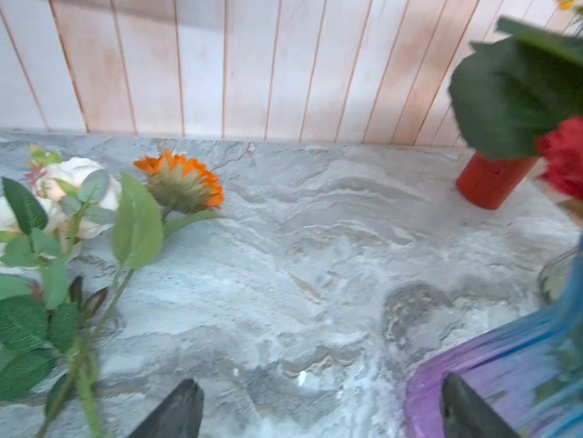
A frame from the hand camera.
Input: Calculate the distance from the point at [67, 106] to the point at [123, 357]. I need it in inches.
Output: 15 inches
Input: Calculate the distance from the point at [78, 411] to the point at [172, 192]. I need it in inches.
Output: 8 inches
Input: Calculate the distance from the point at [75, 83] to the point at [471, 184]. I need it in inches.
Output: 25 inches
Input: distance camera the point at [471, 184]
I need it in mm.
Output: 523 millimetres
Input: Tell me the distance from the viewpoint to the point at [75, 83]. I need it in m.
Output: 0.45 metres
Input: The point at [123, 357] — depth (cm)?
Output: 28 centimetres
